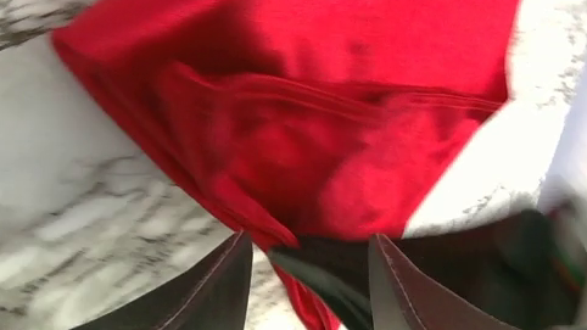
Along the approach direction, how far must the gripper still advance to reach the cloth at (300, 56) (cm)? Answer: Approximately 8.4 centimetres.
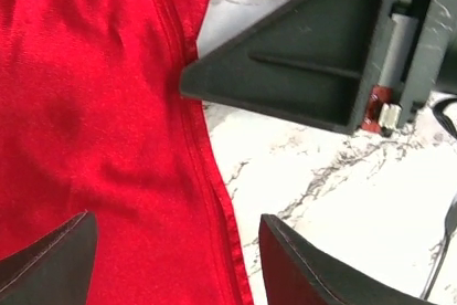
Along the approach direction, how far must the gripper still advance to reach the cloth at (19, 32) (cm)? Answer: Approximately 8.0 centimetres.
